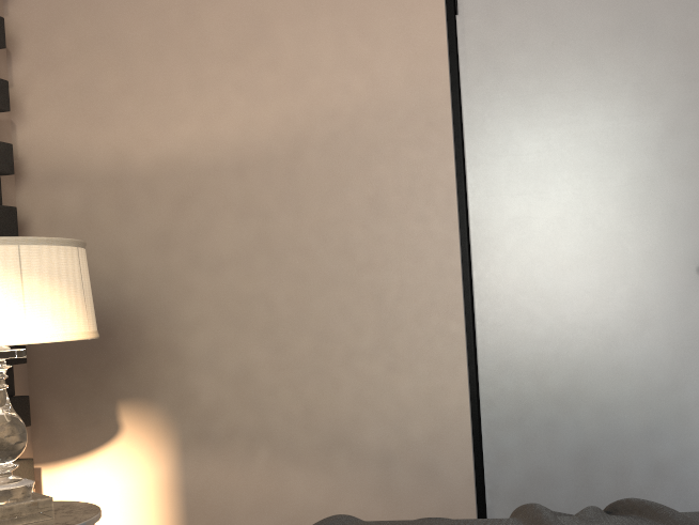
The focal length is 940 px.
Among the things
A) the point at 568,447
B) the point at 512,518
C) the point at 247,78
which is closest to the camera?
the point at 512,518

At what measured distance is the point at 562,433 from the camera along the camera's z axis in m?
2.92

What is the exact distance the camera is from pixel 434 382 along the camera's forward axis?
296 cm

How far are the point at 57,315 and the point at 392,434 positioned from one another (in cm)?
125

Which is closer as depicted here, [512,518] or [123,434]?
[512,518]

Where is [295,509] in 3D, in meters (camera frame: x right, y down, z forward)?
(-0.17, 0.80, 3.04)

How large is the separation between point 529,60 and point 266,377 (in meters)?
1.32

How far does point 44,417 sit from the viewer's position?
3.23 metres

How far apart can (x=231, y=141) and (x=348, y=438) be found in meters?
1.04

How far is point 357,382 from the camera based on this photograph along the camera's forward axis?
3012mm

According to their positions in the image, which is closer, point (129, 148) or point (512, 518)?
point (512, 518)

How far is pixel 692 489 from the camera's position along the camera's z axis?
283 centimetres

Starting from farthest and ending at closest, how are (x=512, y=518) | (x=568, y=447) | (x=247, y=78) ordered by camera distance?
(x=247, y=78) → (x=568, y=447) → (x=512, y=518)

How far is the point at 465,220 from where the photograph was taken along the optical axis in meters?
3.00

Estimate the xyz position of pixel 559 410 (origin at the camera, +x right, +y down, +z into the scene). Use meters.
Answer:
(0.67, 0.47, 2.93)

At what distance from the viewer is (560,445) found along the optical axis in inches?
115

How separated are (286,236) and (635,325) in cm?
115

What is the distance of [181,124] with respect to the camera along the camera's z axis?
316 centimetres

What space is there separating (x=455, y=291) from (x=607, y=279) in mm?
481

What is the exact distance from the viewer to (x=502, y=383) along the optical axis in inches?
117

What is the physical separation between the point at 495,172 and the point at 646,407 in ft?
2.90

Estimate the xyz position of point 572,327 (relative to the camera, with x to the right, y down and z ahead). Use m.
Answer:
(0.71, 0.21, 2.93)

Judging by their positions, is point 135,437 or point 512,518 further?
point 135,437
